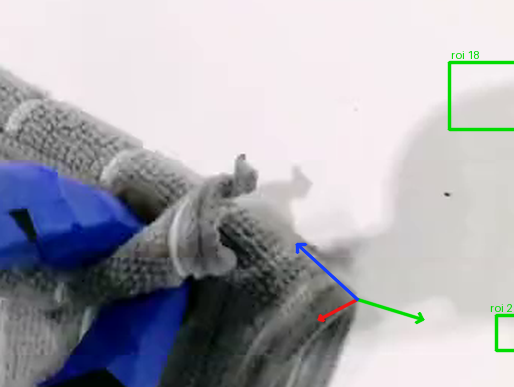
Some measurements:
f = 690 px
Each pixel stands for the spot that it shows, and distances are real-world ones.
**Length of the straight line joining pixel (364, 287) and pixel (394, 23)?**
Roughly 62 millimeters in a straight line.

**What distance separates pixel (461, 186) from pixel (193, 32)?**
I get 68 millimeters.

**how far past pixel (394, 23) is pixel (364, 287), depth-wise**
25 millimeters, approximately.

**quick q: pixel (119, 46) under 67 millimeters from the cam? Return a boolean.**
False

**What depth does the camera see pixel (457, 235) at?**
Estimated at 153 millimeters.

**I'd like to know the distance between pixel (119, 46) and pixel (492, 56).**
I'd say 82 millimeters.

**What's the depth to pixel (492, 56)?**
It's 137 millimeters away.

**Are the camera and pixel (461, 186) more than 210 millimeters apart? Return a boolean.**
False

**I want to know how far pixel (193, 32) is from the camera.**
Approximately 154 millimeters.

